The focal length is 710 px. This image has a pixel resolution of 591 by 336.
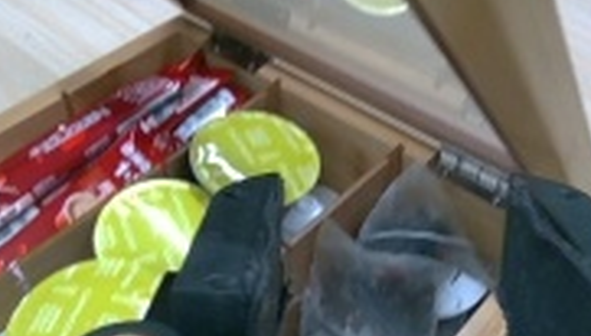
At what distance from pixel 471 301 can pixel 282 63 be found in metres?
0.144

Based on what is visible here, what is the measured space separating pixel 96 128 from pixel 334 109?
0.101 meters

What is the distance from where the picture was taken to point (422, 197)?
0.876 ft

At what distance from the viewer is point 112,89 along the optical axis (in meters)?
0.344

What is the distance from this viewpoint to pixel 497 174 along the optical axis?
0.890 ft

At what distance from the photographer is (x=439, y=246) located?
0.262 meters

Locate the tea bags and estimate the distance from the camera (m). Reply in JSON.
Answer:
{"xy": [377, 295], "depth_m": 0.246}

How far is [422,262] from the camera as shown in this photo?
25.7cm

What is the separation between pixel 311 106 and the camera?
0.316 meters

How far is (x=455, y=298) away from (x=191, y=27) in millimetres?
195

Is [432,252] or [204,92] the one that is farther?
[204,92]

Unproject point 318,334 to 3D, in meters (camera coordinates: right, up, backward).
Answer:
(0.009, -0.062, -0.262)

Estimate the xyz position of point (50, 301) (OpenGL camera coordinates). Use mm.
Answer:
(-80, -44, -238)

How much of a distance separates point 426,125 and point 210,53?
0.392ft

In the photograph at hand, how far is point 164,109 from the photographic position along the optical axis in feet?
1.024

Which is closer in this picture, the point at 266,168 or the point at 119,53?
the point at 266,168

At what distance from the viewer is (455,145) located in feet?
0.924

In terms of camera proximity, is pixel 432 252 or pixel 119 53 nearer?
pixel 432 252
